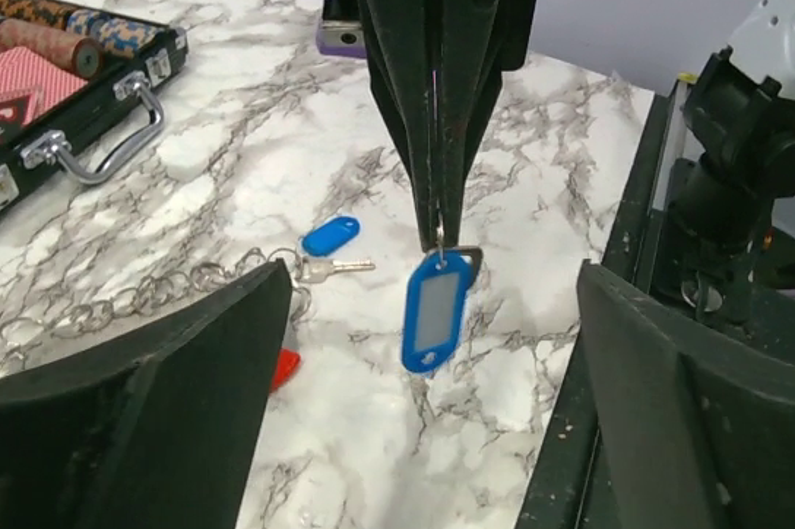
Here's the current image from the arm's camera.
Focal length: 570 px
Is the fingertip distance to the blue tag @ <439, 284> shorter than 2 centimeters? No
